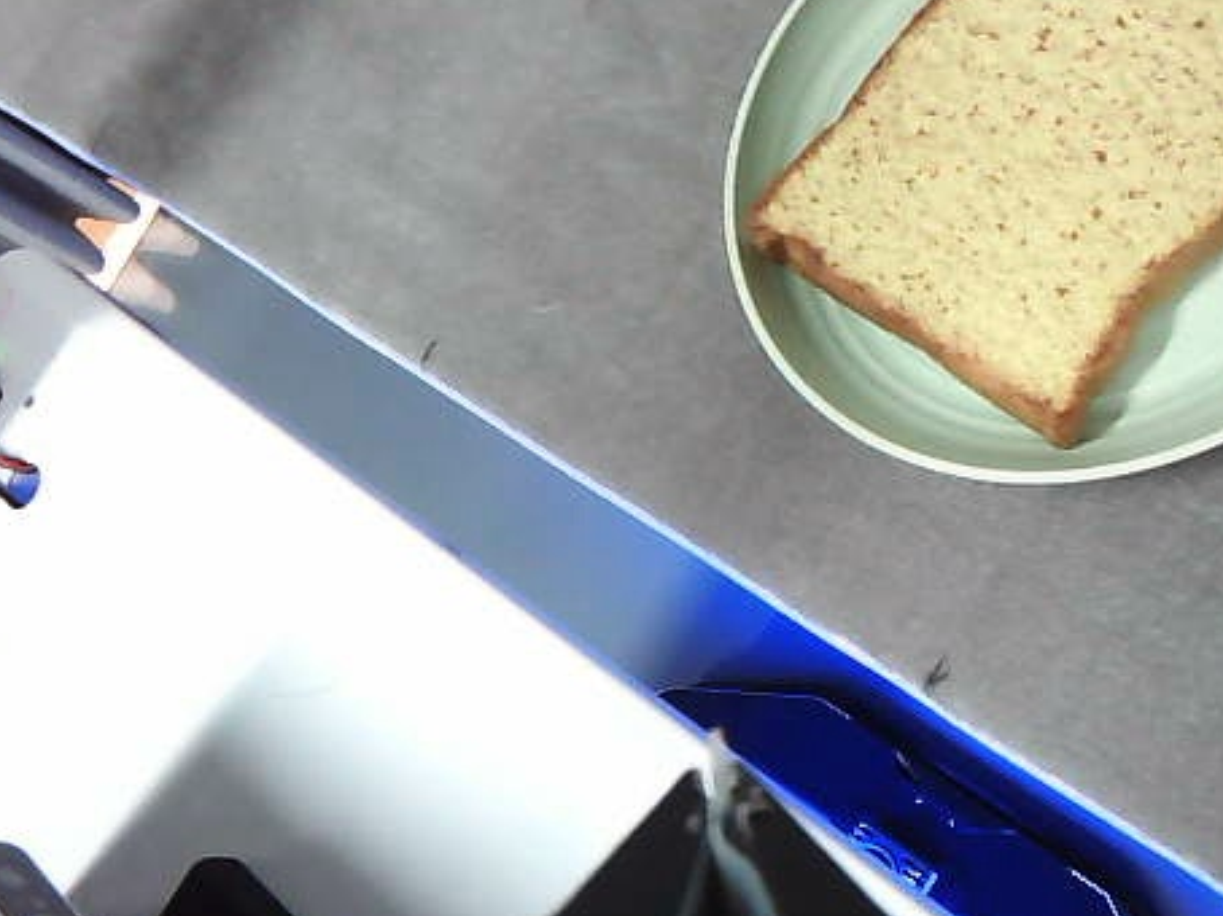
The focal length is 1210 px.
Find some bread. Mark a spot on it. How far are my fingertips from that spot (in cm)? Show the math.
Where the fingertips would meet: pixel (718, 799), depth ≈ 13.4 cm
Bread: pixel (1070, 125), depth ≈ 33.2 cm
Forward = object depth - fingertip depth = 33.2 - 13.4 = 19.8 cm
Right of the fingertips ≈ 9.6 cm
Down from the fingertips ≈ -14.6 cm
Distance = √(forward² + right² + down²) = √(19.8² + 9.6² + (-14.6)²) = 26.4 cm
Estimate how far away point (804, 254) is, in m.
0.351
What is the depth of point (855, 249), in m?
0.344
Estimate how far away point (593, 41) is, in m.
0.434
